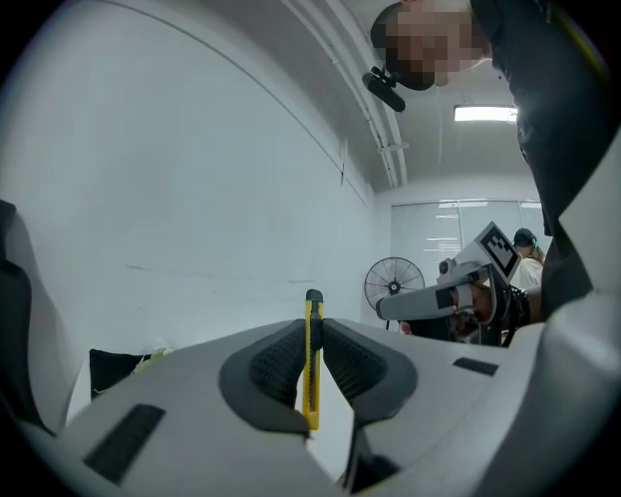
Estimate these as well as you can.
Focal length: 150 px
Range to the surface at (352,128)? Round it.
1.8 m
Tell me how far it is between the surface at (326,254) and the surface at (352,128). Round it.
2.0 m
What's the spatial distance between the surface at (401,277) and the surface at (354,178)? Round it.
1.5 m
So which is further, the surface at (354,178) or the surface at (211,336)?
the surface at (354,178)
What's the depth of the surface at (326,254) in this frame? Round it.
1.2 m
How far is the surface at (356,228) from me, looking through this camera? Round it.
1.8 m
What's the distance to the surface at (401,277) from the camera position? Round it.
1.8 m
